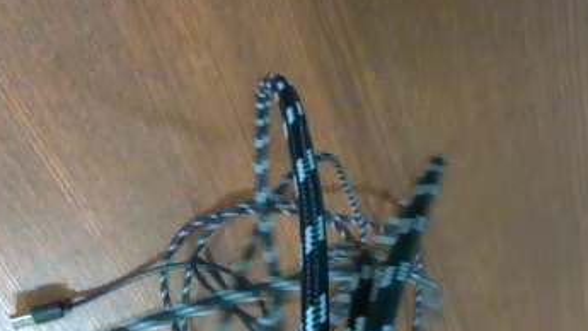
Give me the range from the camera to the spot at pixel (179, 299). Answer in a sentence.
It's roughly 36.9cm from the lens.

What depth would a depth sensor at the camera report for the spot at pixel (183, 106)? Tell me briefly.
Around 33.4cm.

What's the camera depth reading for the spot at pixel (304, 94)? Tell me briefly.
Roughly 35.4cm from the viewpoint.

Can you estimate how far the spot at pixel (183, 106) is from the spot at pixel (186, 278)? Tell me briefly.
Estimated: 11.4cm.

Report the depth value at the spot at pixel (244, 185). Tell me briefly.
Somewhere near 35.9cm.

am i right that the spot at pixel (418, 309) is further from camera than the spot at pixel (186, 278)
yes

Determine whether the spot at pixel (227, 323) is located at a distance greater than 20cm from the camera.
yes

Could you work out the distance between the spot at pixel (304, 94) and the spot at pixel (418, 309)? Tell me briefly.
~20.0cm

